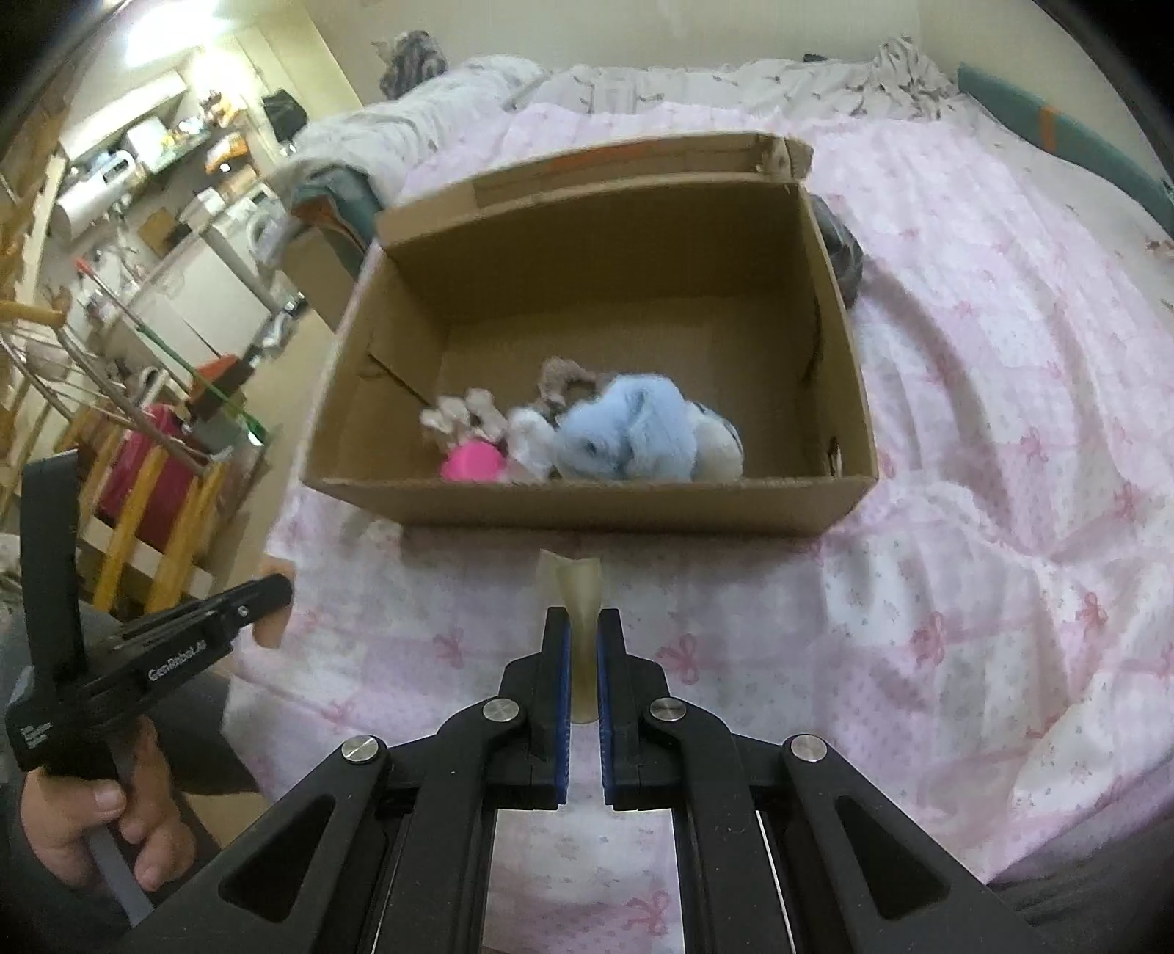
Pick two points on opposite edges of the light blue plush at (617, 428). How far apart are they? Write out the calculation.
Actual size ≈ 5.6 cm
Endpoints: (558, 428), (693, 428)
Size in pixels = 693 - 558 = 135 px
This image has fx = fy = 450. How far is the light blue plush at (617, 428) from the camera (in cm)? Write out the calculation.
Distance from the camera = focal length * actual size / size in pixels = 450 * 5.6 / 135 = 18.7 cm
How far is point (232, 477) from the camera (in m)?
1.234
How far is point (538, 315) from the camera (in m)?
0.327
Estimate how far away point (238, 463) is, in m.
1.269
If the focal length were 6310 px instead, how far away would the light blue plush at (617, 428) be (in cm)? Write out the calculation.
Distance from the camera = focal length * actual size / size in pixels = 6310 * 5.6 / 135 = 261.7 cm
